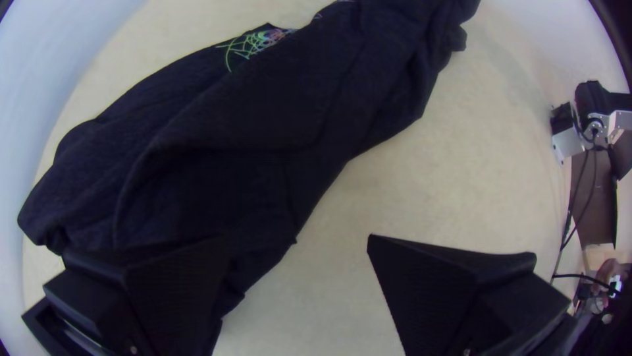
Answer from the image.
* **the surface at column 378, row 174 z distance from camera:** 0.170 meters.
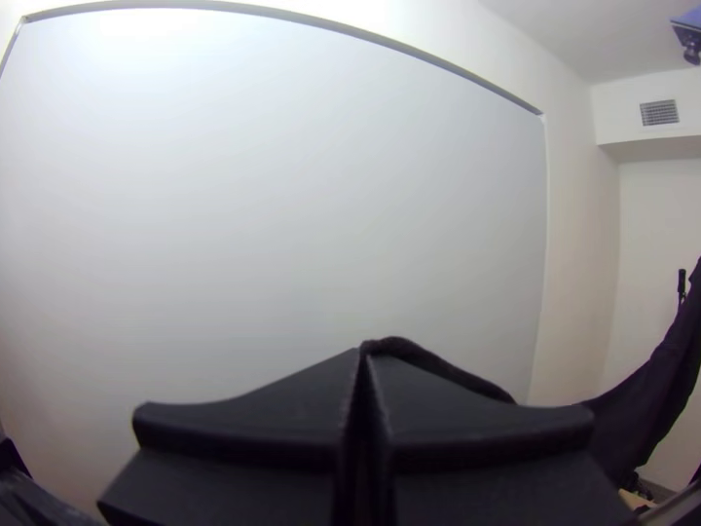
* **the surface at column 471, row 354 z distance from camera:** 1.028 meters.
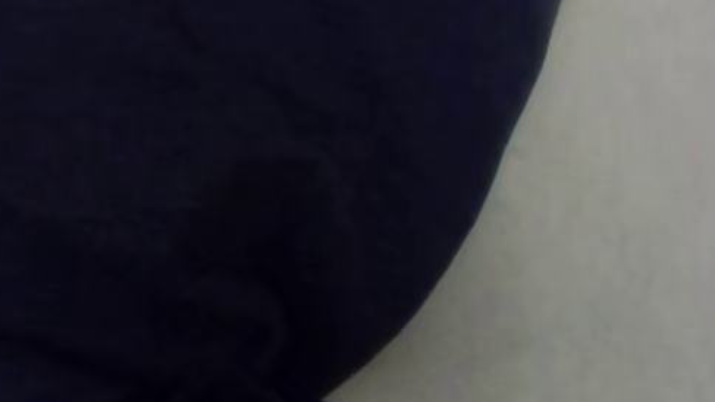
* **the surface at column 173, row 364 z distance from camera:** 0.115 meters.
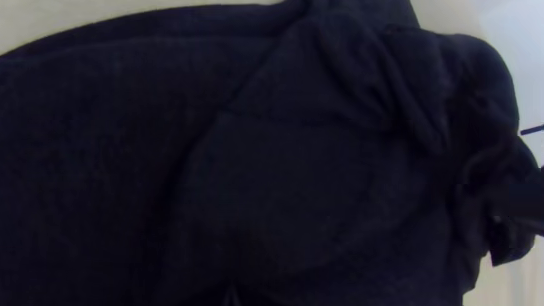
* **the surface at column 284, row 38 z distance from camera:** 0.147 meters.
